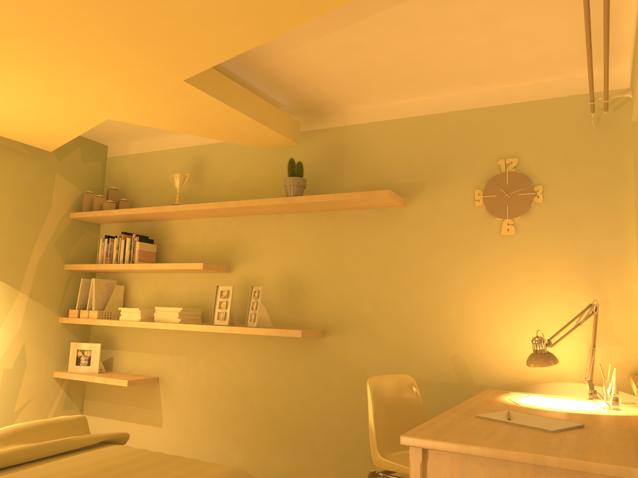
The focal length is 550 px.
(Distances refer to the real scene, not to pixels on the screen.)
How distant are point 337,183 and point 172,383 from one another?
6.12 feet

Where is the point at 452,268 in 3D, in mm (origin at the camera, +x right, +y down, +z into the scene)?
(761, 169, 3161)

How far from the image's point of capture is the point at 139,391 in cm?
409

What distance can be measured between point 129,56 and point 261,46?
68cm

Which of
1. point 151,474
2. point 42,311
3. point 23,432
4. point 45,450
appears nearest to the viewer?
point 151,474

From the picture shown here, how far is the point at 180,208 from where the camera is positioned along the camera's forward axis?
3.76 metres

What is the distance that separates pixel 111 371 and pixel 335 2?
11.1 feet

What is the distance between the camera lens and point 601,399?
273 centimetres

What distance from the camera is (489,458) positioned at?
1537 mm

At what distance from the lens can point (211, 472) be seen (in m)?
2.22

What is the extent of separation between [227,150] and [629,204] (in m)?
2.60

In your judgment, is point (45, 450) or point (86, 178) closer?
point (45, 450)

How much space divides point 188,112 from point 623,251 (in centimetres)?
240

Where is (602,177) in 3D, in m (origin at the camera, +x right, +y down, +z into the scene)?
(1.47, -0.32, 2.87)

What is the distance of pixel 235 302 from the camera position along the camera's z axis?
3.81 metres

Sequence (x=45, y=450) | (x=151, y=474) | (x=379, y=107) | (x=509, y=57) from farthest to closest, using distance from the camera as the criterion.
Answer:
(x=379, y=107)
(x=509, y=57)
(x=45, y=450)
(x=151, y=474)

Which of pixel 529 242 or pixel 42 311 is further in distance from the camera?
pixel 42 311

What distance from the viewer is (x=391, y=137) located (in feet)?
11.3

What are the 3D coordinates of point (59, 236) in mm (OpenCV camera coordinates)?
(-1963, -21, 4179)

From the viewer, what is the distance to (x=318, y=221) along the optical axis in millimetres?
3600

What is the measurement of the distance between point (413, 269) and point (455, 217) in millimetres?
388

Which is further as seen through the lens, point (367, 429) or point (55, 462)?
point (367, 429)

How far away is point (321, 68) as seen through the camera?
3.01m
